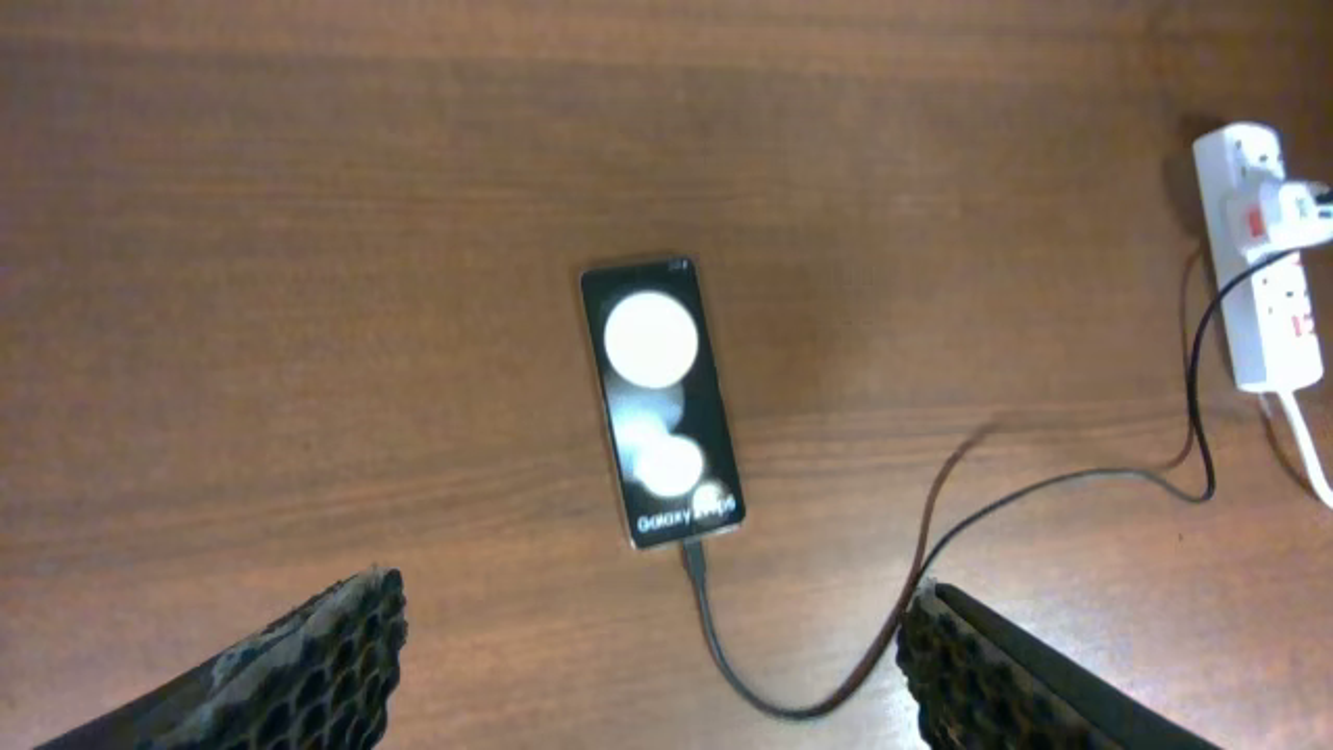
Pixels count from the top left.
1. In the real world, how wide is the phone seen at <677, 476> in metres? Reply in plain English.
About 0.070 metres across.
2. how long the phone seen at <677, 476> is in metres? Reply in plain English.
Best guess, 0.163 metres.
